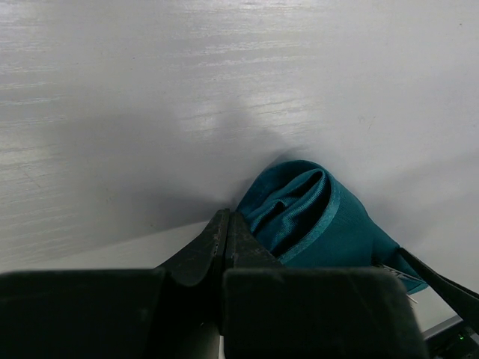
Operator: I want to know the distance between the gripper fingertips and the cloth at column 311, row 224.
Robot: 4.1 centimeters
